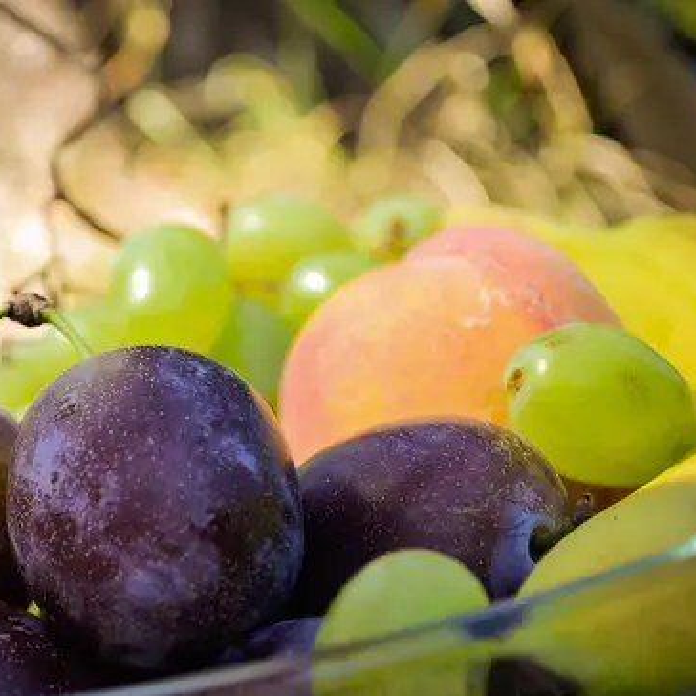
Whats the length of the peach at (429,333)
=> Around 57 mm long.
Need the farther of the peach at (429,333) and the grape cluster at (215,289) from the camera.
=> The farther one is the grape cluster.
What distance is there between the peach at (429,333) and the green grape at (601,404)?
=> Around 39 mm.
